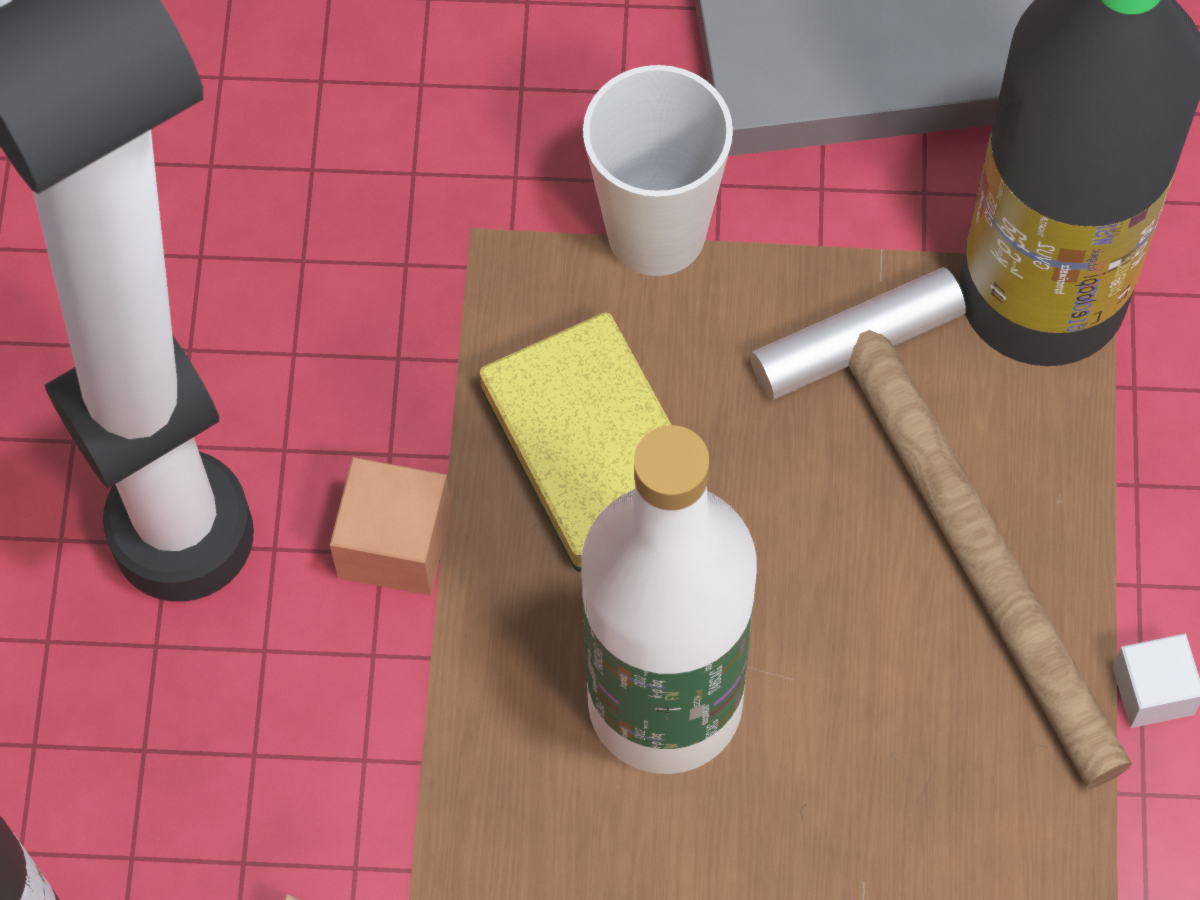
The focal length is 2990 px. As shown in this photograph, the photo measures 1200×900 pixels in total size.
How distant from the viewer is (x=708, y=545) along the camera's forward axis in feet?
4.092

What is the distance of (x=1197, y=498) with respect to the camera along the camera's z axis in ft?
4.930

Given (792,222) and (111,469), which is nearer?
(111,469)

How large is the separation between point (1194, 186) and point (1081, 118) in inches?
10.99

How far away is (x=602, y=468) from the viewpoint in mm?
1484

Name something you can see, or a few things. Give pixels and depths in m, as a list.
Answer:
- block (391,526): 1.450 m
- bottle (667,611): 1.263 m

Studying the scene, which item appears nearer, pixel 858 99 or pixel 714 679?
pixel 714 679

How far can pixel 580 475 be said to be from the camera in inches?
58.36

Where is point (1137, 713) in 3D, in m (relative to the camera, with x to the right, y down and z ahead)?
(0.258, 0.126, 1.433)

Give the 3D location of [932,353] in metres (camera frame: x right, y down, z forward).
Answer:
(0.171, -0.050, 1.535)

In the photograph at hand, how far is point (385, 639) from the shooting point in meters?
1.478

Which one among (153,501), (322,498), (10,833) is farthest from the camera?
(322,498)

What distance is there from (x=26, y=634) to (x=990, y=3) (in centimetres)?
60.0

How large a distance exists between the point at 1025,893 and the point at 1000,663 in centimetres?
11.6

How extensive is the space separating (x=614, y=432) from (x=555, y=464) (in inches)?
1.34

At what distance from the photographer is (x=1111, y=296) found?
1.471m

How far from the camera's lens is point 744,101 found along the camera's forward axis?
1.562m

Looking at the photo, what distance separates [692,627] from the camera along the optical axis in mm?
1271
